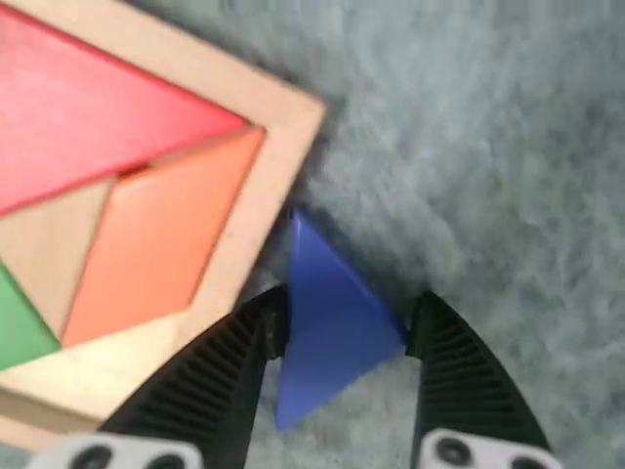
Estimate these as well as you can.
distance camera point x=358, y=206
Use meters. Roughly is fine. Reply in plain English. The estimated depth of point x=358, y=206 from the camera is 0.11 m.
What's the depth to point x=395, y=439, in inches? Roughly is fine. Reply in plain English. Point x=395, y=439 lies at roughly 5 in from the camera.
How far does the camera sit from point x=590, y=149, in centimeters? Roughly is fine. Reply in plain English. The estimated depth of point x=590, y=149 from the camera is 11 cm.
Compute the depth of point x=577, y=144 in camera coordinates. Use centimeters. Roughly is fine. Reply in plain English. The distance between the lens and point x=577, y=144 is 11 cm.
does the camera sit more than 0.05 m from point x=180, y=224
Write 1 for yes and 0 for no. 1
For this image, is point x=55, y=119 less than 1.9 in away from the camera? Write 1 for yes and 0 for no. 0
